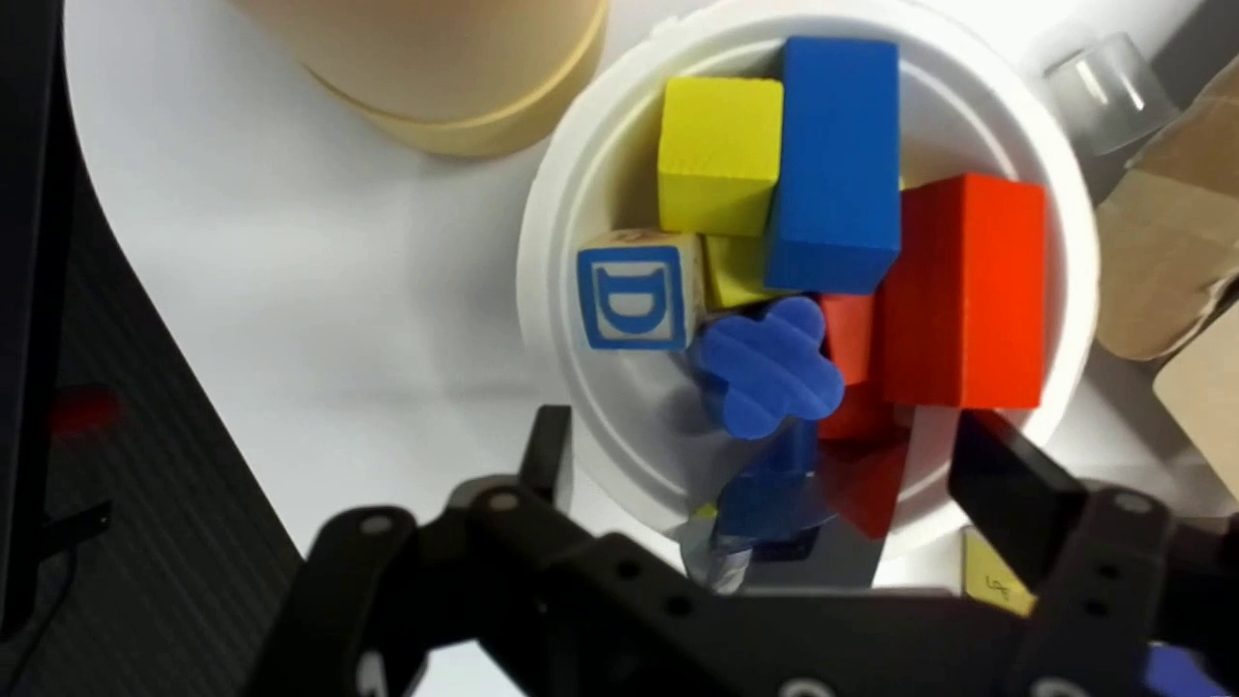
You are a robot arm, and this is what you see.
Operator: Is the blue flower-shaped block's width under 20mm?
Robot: No
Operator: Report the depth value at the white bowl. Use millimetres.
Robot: 183
